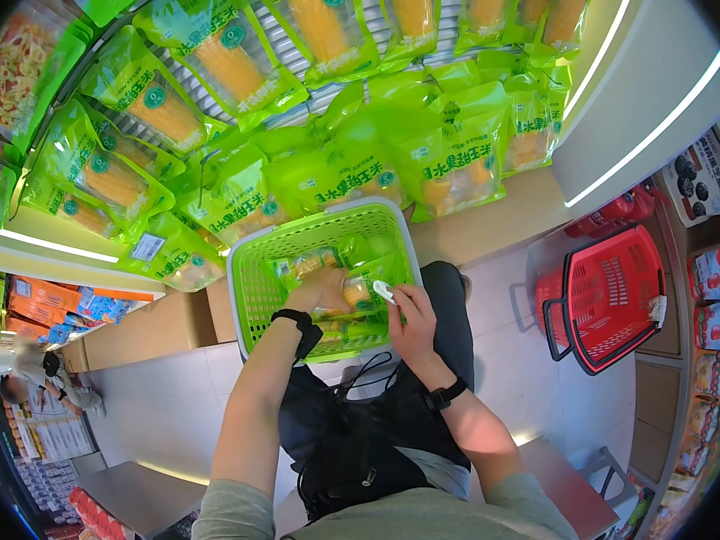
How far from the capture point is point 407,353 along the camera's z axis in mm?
414

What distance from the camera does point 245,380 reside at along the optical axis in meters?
0.32

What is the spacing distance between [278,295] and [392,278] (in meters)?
0.30

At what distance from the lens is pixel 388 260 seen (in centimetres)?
60.2

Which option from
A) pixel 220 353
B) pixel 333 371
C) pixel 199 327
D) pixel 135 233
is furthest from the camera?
pixel 220 353

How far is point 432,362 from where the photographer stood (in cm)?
42.1

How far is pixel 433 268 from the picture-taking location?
583 millimetres

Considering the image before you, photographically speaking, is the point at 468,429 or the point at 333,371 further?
the point at 333,371

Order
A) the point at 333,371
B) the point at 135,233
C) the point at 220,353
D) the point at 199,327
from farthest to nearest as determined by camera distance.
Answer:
1. the point at 220,353
2. the point at 333,371
3. the point at 199,327
4. the point at 135,233

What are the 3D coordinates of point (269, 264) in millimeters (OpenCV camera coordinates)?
(-229, -14, 673)

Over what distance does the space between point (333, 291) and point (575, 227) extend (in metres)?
1.09

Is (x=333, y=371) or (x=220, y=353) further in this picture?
(x=220, y=353)

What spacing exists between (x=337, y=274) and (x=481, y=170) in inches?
13.98

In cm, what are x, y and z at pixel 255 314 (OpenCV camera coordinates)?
(-23.6, 10.1, 59.0)

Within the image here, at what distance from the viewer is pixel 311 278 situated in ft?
1.77

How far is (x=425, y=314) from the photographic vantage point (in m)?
0.40

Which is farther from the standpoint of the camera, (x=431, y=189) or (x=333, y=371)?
(x=333, y=371)

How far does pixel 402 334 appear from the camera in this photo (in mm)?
410

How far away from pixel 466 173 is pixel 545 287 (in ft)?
2.21

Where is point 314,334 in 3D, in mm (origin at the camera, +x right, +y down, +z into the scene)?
(-84, 119, 496)

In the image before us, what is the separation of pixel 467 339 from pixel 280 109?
548 mm

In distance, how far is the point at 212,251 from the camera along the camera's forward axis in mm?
582

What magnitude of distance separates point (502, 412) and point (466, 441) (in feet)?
2.75
